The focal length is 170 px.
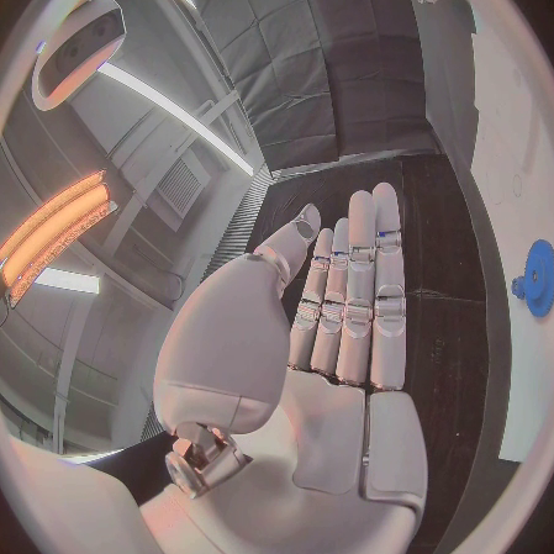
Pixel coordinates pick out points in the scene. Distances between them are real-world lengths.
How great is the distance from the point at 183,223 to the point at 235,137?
125.7 cm

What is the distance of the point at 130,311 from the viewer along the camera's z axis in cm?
112.2

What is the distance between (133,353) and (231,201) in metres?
1.593

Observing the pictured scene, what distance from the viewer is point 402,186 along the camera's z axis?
739 millimetres

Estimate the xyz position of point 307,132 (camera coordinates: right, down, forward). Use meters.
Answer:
(0.211, -0.790, 0.975)

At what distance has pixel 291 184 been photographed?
1.196 m

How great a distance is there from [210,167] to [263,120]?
3.110ft

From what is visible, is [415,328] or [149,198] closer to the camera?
[415,328]

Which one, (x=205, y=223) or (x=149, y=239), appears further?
(x=205, y=223)

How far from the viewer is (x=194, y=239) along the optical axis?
1556 millimetres

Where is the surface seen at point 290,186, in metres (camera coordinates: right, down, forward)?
(0.102, -0.543, 1.190)

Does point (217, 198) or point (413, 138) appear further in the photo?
point (217, 198)

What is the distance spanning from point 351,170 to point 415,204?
461 millimetres

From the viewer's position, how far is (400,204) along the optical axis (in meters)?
0.702

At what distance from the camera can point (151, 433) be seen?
83.1 cm

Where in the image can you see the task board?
(539, 347)

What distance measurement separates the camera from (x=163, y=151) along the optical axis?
1231mm

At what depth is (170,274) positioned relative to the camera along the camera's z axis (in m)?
1.396
